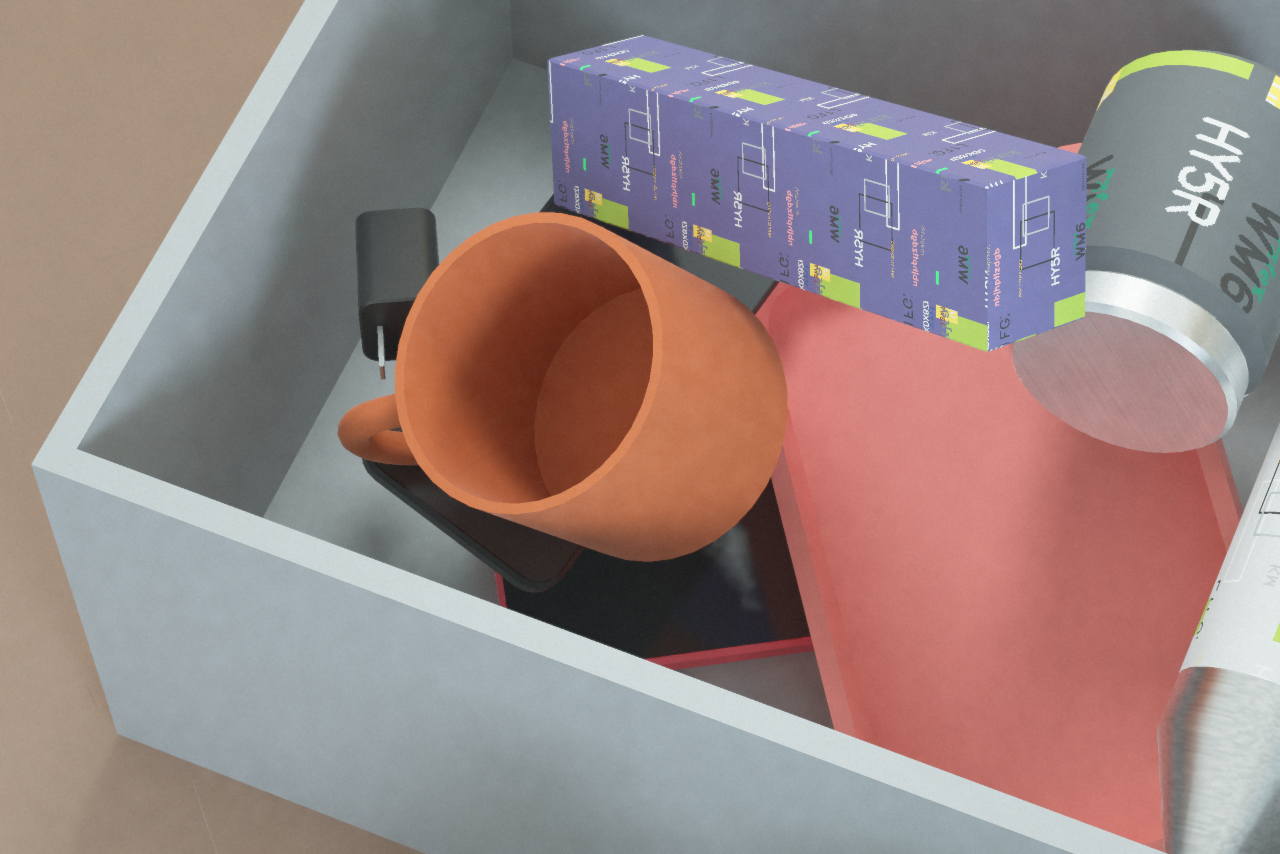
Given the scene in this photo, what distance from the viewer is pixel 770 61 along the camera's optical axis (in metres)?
1.156

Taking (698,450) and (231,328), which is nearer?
(698,450)

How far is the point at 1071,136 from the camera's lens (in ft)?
3.684

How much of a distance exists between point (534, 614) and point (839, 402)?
0.119 meters

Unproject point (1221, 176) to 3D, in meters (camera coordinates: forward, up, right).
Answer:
(0.975, 0.072, 0.166)

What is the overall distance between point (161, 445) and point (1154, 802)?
31.6 centimetres

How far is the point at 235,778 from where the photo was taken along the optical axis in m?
1.075

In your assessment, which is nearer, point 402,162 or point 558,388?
point 558,388

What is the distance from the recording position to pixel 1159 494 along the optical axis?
1.053 meters

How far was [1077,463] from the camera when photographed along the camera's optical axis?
1064mm

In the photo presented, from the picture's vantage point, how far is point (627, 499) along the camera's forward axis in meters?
0.949

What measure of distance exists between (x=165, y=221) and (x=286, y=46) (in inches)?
7.42

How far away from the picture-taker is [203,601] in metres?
0.969

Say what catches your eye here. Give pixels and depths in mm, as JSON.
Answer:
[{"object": "box", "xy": [823, 189], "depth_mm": 950}, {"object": "mug", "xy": [570, 383], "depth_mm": 1029}]

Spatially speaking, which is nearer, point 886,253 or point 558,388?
point 886,253

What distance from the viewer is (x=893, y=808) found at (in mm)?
898

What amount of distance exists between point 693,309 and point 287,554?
13.3 cm

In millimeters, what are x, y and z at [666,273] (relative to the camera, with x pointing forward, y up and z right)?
(955, 43, 7)
